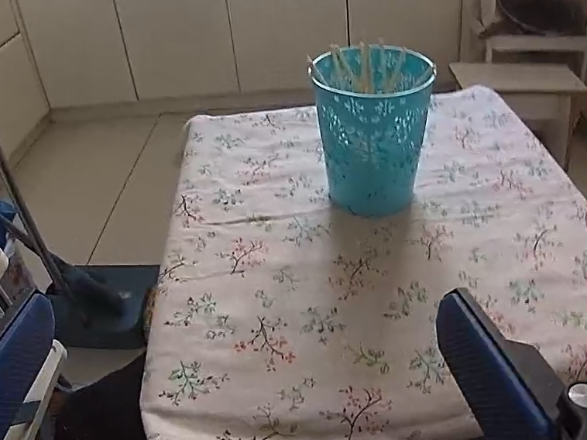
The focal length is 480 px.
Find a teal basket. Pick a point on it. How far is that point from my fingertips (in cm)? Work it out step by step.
Where the fingertips would meet: at (241, 283), depth ≈ 13.1 cm
Teal basket: at (371, 139), depth ≈ 45.7 cm
Forward = object depth - fingertip depth = 45.7 - 13.1 = 32.6 cm
Right of the fingertips ≈ 12.7 cm
Down from the fingertips ≈ -5.5 cm
Distance = √(forward² + right² + down²) = √(32.6² + 12.7² + (-5.5)²) = 35.4 cm
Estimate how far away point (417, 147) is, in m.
0.483
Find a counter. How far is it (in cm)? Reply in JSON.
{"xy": [400, 338], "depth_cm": 38.2}
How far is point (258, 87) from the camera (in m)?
1.596
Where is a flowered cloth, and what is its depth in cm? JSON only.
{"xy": [308, 275], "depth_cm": 46.4}
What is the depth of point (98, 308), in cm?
89.8
